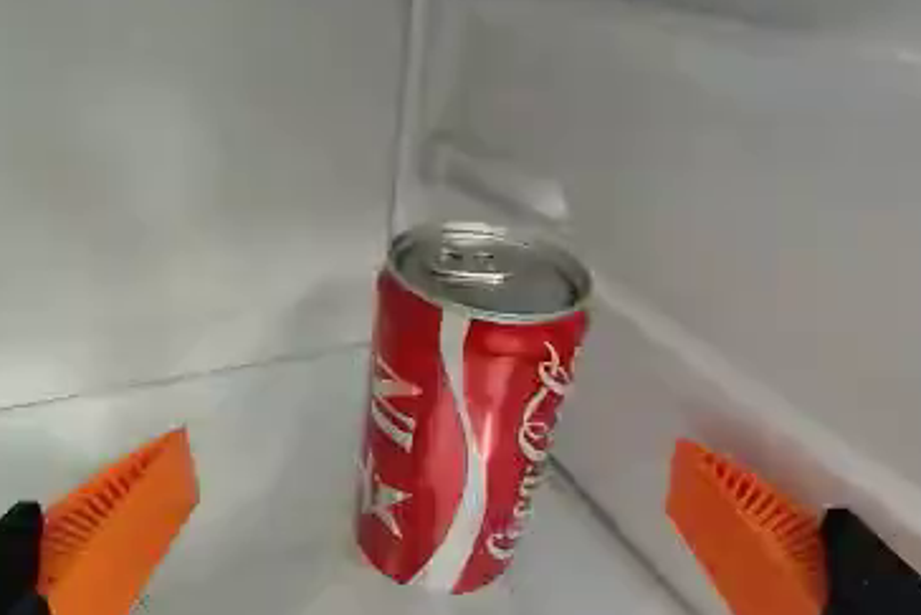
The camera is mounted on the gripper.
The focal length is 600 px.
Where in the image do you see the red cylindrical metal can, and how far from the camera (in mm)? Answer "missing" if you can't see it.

x=471, y=423, 149 millimeters

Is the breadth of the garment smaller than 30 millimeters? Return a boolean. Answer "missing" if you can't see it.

missing

